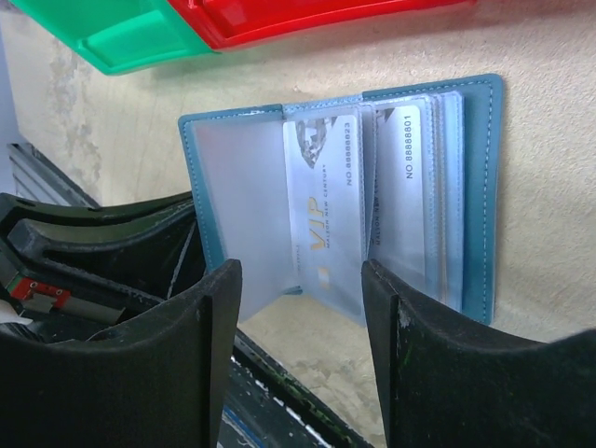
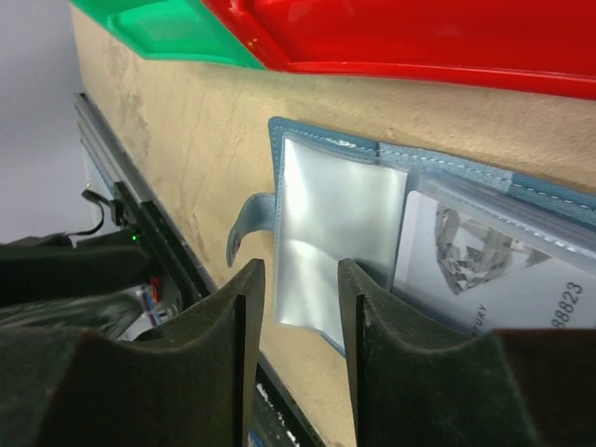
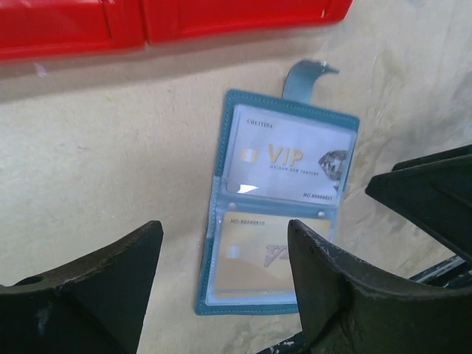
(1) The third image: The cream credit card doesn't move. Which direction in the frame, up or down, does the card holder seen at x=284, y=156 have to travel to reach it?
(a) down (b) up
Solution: (a) down
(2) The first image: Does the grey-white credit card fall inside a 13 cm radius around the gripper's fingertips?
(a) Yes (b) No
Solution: (a) Yes
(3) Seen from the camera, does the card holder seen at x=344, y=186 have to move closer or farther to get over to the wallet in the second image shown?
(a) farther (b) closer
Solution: (b) closer
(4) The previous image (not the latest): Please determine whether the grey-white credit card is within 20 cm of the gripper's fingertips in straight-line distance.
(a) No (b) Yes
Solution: (b) Yes
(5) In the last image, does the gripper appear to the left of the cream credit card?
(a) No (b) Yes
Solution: (b) Yes
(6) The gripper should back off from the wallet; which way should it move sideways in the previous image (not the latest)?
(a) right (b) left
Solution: (b) left
